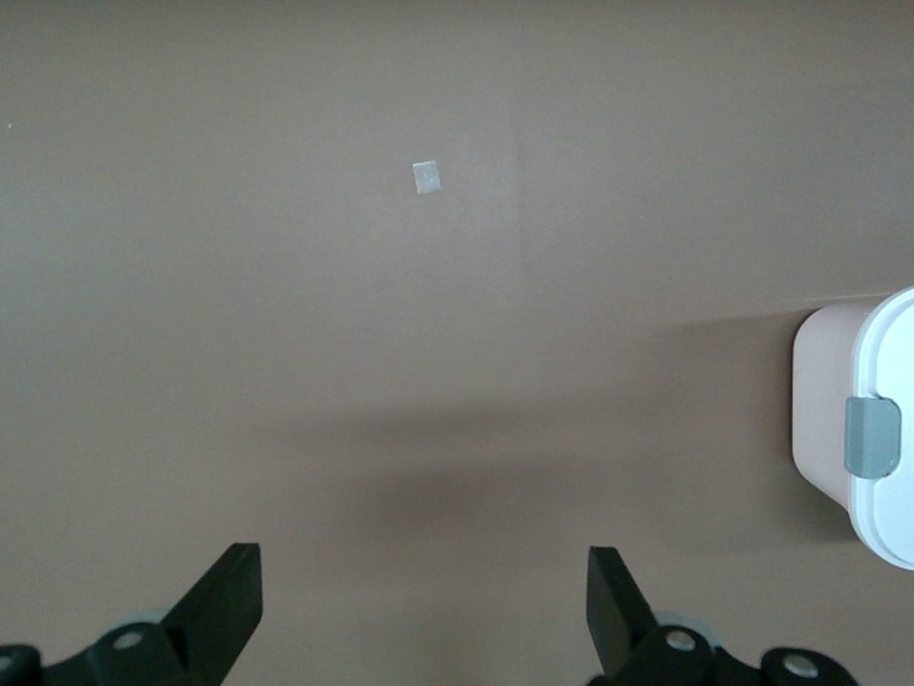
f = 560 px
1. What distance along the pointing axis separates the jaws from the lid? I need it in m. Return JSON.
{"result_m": 0.263}
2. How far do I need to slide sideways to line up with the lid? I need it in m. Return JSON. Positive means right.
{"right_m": 0.336}
